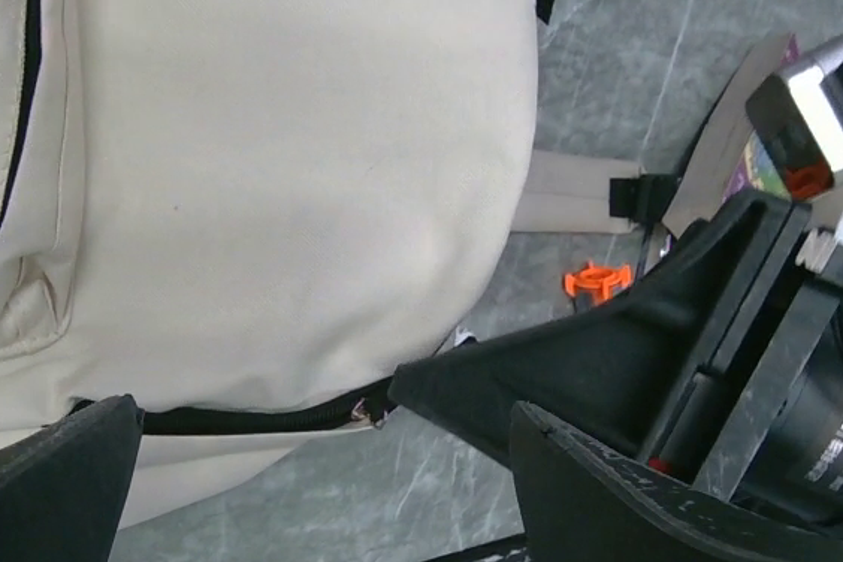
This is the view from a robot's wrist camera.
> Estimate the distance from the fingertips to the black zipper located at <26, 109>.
I estimate 4.6 inches.
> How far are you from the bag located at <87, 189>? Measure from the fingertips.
Around 4.4 inches, I'd say.
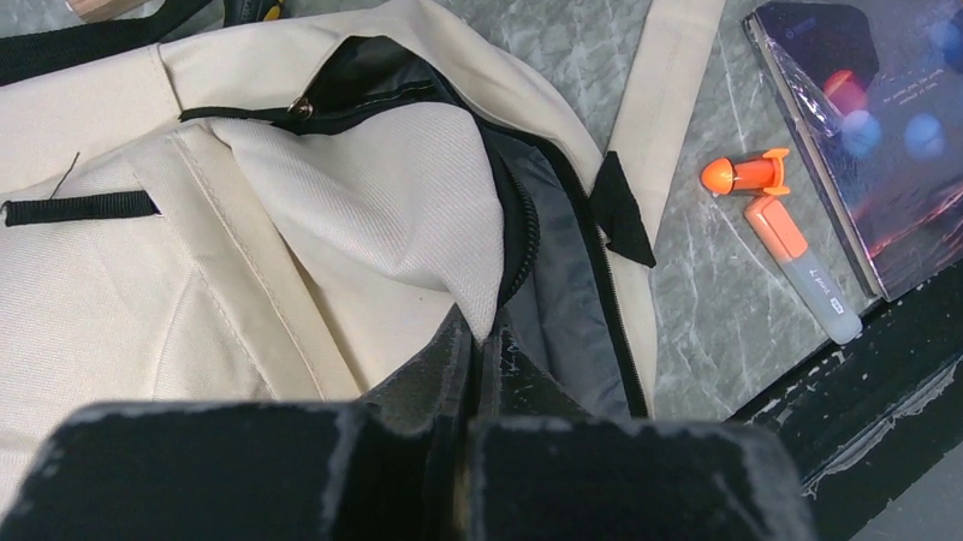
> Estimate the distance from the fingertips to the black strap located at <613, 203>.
I estimate 6.5 inches.
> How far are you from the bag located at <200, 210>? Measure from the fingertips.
Around 6.3 inches, I'd say.
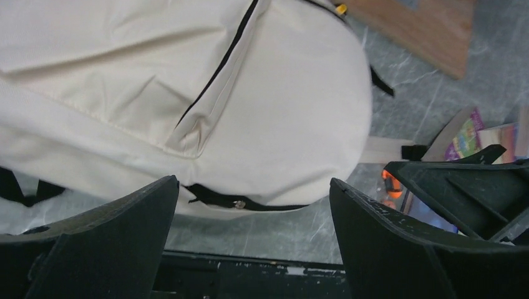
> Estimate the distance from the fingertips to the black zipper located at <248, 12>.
I estimate 8.0 inches.
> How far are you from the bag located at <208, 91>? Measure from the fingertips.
Around 5.0 inches, I'd say.
